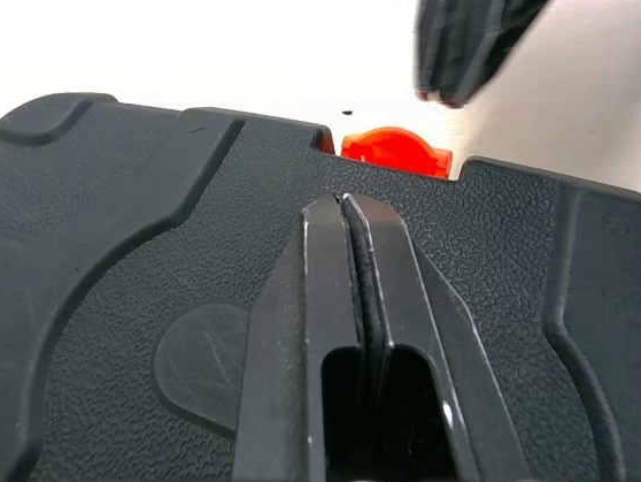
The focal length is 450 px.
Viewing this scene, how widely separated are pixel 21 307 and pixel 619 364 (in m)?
0.16

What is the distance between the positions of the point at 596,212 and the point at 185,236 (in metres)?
0.12

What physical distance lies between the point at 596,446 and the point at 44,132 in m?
0.20

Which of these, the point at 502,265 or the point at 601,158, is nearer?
the point at 502,265

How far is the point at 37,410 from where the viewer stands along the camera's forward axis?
4.33 inches

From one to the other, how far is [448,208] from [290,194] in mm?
47

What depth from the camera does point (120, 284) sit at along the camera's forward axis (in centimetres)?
12.9

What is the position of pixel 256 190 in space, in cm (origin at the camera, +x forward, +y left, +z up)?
(14.3, 2.0, 1.6)

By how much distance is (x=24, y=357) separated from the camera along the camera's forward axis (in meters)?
0.12

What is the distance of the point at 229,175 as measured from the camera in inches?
5.86

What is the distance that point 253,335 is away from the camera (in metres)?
0.06

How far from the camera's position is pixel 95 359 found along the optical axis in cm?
11.5

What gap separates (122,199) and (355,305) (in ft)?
0.37

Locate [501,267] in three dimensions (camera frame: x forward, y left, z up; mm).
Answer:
(121, -48, -7)

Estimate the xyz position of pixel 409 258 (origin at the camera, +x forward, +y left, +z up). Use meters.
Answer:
(0.068, -0.013, -0.003)

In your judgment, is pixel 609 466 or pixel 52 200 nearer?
pixel 609 466

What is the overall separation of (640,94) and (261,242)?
0.18m

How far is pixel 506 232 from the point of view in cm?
12.7

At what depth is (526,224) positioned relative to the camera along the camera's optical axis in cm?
13.0

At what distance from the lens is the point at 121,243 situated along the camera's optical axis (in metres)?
0.14

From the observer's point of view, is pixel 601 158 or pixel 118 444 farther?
pixel 601 158
